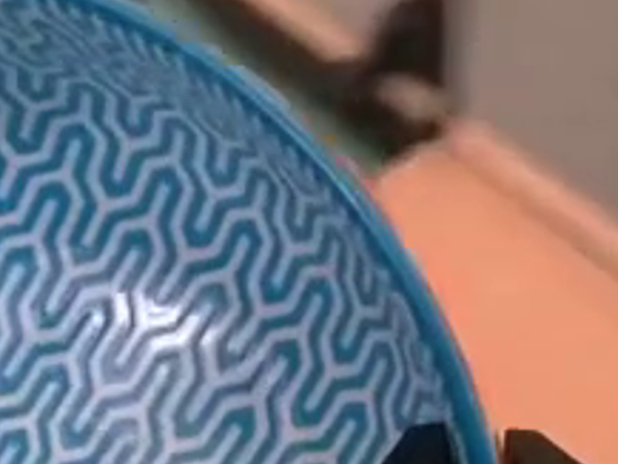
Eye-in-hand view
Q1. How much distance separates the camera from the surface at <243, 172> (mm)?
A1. approx. 120 mm

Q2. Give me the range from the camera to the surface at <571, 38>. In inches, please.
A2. approx. 65.5 in

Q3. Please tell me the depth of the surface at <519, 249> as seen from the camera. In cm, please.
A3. approx. 35.9 cm

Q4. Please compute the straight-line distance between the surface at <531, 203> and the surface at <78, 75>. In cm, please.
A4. approx. 28.2 cm

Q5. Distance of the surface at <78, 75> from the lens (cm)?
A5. approx. 11.8 cm

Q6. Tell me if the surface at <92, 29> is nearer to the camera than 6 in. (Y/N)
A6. Y

